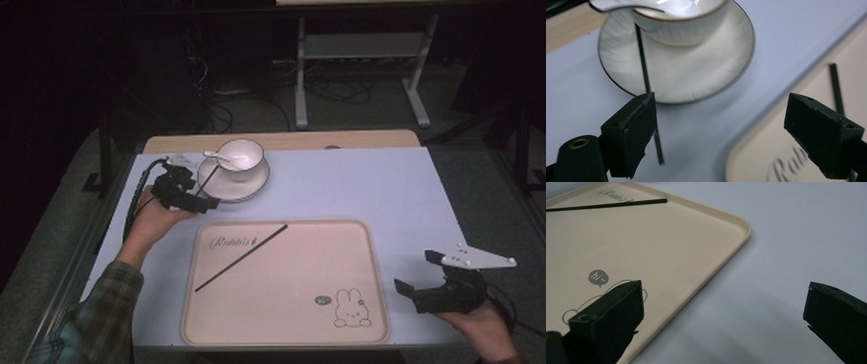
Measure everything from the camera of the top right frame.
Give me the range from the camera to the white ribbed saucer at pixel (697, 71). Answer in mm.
199mm
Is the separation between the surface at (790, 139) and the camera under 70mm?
no
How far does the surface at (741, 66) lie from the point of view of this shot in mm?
184mm
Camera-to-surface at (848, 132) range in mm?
63mm
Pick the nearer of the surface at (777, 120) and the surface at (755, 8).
the surface at (777, 120)
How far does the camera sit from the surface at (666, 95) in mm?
184mm
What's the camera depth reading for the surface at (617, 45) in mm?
200mm
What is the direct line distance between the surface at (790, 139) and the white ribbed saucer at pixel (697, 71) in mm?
127mm
